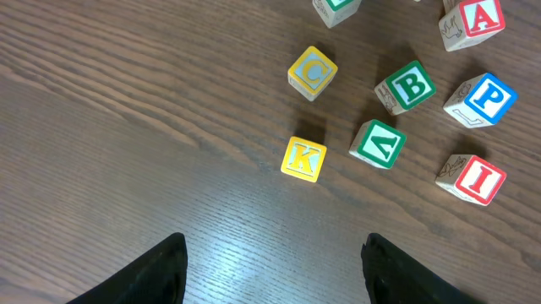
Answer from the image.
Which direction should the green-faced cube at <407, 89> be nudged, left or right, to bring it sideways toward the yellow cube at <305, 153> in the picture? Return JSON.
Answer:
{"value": "left"}
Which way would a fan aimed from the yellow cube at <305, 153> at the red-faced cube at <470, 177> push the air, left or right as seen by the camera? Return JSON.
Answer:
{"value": "right"}
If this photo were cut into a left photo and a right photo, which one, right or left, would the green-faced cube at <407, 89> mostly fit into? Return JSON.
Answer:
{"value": "right"}
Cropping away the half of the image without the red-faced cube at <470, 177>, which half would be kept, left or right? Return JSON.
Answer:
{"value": "right"}
